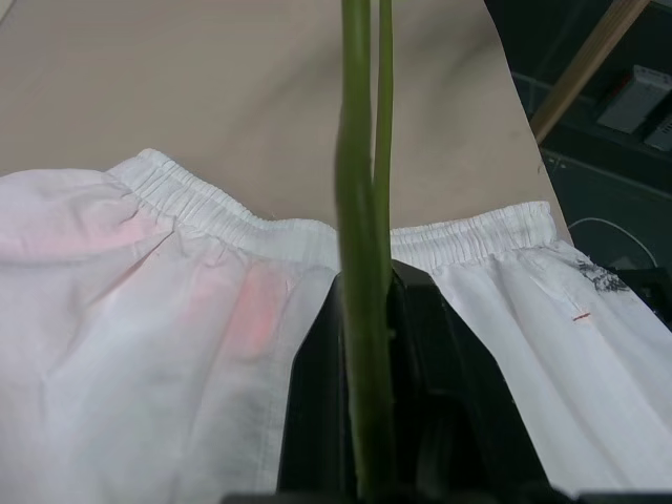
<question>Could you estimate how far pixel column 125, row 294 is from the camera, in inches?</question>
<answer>Approximately 7 in</answer>
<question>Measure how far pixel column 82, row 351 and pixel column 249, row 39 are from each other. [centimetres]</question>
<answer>Approximately 25 cm</answer>
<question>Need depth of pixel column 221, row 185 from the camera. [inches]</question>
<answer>Approximately 9 in</answer>
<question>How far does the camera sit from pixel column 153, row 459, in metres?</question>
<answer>Approximately 0.15 m</answer>
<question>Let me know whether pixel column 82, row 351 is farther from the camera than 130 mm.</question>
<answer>Yes</answer>
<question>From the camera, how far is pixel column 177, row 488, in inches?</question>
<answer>Approximately 6 in</answer>
